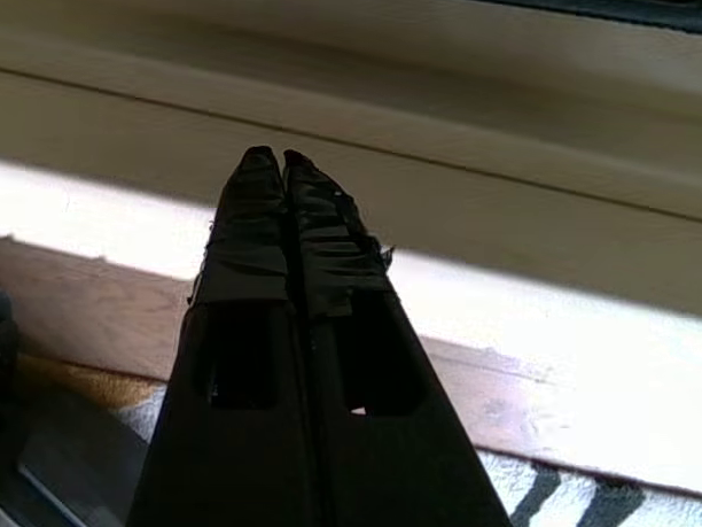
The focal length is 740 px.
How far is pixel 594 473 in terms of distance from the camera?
72.1cm

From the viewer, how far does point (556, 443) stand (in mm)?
711

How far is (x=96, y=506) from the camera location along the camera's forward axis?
48.1cm

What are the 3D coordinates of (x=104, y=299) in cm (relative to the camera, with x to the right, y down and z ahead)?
(-22.5, 3.3, 65.0)

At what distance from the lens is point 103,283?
64.2 centimetres

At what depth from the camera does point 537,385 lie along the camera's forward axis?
0.685m

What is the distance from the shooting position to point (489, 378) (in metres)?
0.687

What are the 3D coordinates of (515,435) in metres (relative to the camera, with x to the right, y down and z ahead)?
(0.142, 0.153, 0.710)

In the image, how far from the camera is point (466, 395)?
692 mm

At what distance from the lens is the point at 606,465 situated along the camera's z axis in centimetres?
71.6

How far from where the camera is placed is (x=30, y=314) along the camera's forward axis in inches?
25.07
